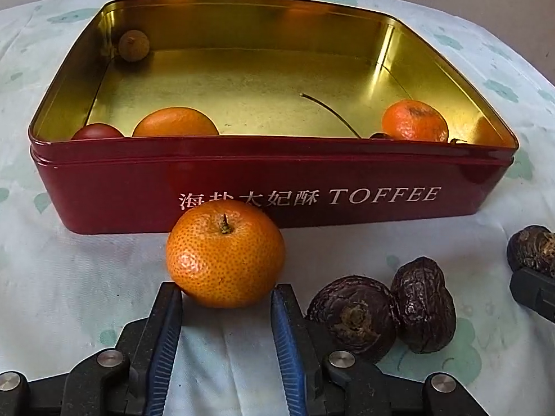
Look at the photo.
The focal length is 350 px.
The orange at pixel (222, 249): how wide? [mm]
40
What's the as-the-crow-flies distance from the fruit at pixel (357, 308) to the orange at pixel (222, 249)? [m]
0.049
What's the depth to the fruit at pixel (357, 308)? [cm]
10.6
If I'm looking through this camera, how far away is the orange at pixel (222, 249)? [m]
0.109
